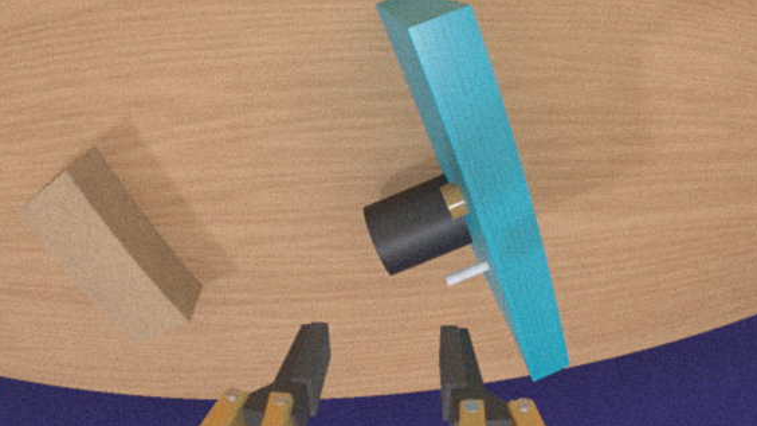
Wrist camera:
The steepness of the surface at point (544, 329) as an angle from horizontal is 0°.
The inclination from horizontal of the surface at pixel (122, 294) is 0°.
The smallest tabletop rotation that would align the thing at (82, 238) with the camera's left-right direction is 63°.
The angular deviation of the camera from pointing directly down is 30°.
